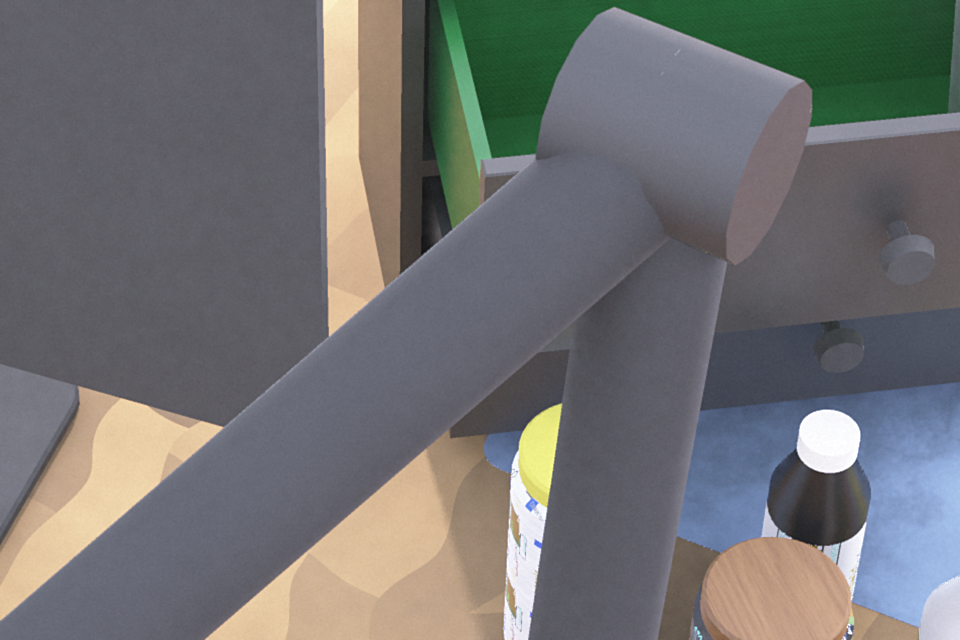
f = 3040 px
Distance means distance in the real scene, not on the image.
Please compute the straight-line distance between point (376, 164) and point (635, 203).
about 0.70 metres
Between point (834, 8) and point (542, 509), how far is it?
about 0.33 metres
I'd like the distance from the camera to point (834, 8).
about 1.62 metres
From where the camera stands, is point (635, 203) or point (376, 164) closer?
point (635, 203)
